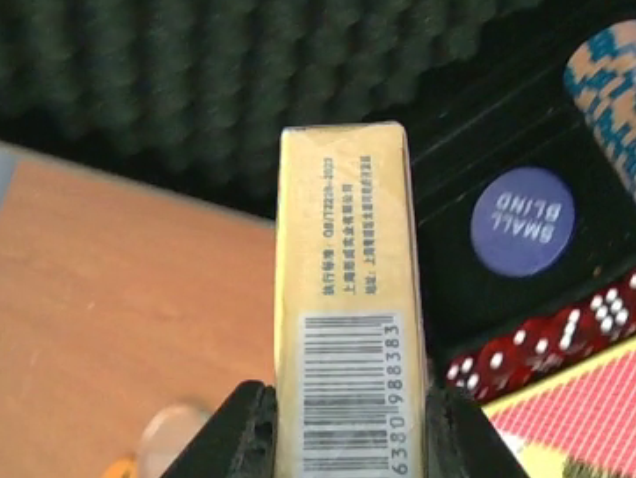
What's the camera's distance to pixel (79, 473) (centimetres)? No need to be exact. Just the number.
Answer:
46
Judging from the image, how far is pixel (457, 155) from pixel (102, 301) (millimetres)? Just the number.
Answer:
308
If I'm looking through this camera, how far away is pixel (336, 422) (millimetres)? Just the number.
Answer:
89
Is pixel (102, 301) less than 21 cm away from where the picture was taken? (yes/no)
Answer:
no
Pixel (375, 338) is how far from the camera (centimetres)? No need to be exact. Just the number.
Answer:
9
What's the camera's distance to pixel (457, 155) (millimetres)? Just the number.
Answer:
296
